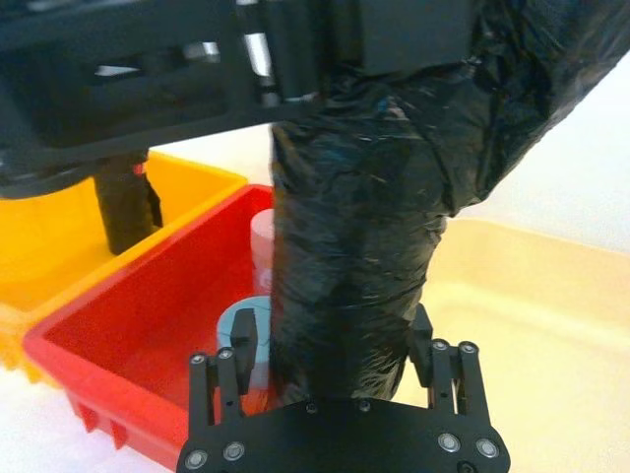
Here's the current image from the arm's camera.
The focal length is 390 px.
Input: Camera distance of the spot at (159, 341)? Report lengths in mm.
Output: Somewhere near 295 mm.
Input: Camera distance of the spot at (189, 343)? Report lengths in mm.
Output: Somewhere near 298 mm.
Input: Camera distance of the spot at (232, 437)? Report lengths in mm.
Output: Somewhere near 107 mm.
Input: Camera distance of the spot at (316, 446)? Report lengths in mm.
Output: Somewhere near 101 mm.
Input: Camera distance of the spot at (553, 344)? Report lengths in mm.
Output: Somewhere near 339 mm.
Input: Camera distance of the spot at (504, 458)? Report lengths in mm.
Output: Somewhere near 97 mm.
